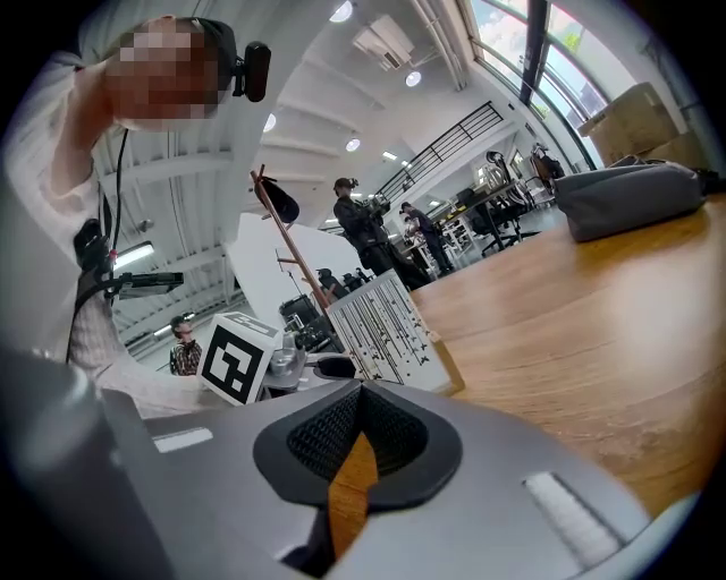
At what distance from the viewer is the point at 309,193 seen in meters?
5.297

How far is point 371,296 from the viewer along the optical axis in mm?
187

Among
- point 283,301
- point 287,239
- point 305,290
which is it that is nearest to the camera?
point 287,239

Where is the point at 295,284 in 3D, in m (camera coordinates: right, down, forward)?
(-1.259, -0.151, 3.038)

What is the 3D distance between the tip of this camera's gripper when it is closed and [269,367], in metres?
0.084

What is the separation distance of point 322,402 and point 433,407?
5.0 centimetres

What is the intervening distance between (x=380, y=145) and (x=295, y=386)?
6.698 m

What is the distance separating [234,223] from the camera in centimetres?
203.6

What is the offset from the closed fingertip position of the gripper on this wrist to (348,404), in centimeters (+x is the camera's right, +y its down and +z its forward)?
(-0.1, 0.8, -2.3)

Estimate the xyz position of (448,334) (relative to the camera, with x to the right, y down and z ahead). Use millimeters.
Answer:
(141, 69, 262)

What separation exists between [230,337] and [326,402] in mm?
105

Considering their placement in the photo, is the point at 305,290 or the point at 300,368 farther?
the point at 305,290

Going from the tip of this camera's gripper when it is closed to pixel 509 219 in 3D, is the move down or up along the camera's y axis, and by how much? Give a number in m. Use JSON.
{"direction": "up", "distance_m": 0.922}

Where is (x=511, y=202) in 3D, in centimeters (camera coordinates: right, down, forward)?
(168.8, -104.4, 146.0)

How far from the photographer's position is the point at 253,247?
105.84 inches

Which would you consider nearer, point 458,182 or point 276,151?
point 276,151

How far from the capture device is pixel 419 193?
5.202 m

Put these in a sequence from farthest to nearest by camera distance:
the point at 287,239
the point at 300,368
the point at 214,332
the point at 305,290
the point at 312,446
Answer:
the point at 305,290, the point at 287,239, the point at 300,368, the point at 214,332, the point at 312,446

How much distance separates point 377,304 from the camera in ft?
0.606

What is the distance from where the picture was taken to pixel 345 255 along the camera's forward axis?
15.746 ft

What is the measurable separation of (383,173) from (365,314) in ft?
23.159

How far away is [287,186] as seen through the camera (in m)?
4.553

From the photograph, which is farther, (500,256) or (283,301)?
(283,301)

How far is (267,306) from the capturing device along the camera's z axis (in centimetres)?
253.3

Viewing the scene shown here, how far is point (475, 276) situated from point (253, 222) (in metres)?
3.793

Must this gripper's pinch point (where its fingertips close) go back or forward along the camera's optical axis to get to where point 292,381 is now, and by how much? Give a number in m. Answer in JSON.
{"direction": "forward", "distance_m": 0.025}

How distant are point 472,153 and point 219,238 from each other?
6587mm
